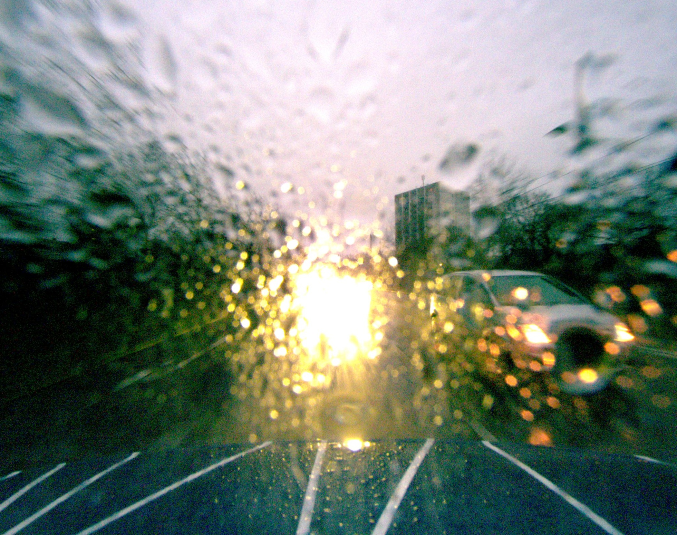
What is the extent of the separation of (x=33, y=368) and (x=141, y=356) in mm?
1909

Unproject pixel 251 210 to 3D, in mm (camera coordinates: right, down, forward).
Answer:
(-8058, -5214, 28727)

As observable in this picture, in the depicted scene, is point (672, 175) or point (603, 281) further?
point (603, 281)

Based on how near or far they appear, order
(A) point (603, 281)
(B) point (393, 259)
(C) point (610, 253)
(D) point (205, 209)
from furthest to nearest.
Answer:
(B) point (393, 259), (C) point (610, 253), (A) point (603, 281), (D) point (205, 209)

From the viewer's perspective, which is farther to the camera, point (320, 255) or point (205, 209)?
point (320, 255)

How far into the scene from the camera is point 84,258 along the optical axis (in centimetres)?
1203

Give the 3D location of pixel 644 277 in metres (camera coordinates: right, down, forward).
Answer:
(30.57, 1.08, 32.90)

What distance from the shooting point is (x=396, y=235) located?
3525cm

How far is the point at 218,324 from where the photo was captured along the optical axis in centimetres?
1246

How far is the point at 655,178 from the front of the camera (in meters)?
30.0

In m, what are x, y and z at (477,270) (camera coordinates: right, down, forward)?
(28.61, 0.82, 66.54)

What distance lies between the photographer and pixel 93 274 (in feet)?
44.9

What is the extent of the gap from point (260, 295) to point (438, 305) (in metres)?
22.1

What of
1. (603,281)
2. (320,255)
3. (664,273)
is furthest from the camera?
(320,255)

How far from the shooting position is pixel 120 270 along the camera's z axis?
15.1m

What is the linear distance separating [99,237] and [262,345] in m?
9.77

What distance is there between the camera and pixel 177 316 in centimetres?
1295

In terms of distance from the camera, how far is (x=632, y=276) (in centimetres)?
3415

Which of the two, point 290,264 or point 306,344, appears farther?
point 290,264

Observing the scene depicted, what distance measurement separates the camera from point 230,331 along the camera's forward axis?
34.4 feet

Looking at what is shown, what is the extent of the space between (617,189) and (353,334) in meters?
36.1

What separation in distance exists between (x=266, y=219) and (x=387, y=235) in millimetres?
12784

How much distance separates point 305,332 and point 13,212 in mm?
12817
